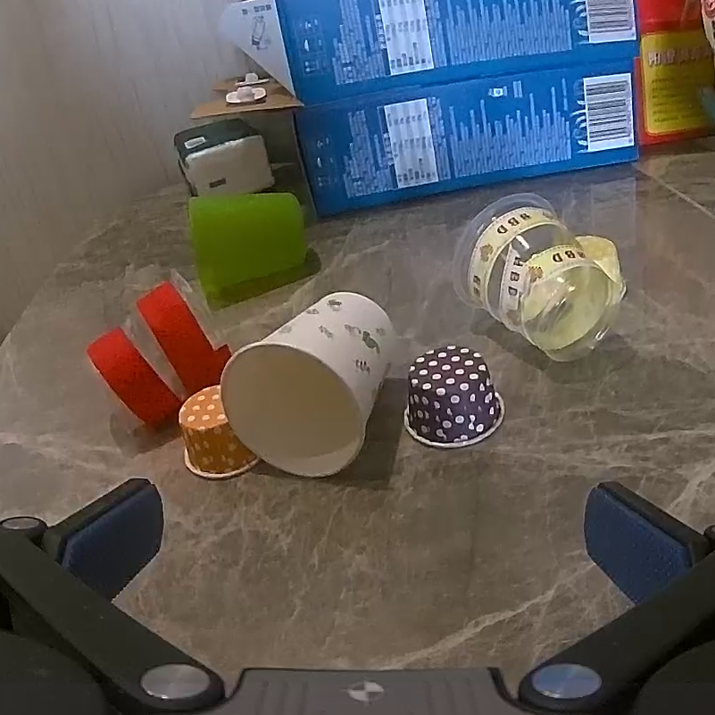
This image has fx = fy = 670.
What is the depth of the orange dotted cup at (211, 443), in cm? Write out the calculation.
True size ≈ 4.6 cm
Edge pixels: (188, 399), (229, 477)
Size in the image = √((229 - 188)² + (477 - 399)²) = 88 px
Depth = focal length · true size / size in the image = 670 · 4.6 / 88 = 35.0 cm
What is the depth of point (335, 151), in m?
0.565
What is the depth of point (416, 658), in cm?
22.1
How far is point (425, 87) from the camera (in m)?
0.541
